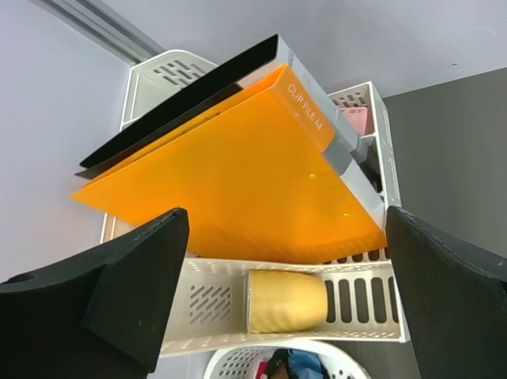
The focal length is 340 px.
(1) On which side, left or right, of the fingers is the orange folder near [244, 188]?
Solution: Left.
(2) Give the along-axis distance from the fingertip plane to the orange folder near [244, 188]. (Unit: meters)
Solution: 0.122 m.
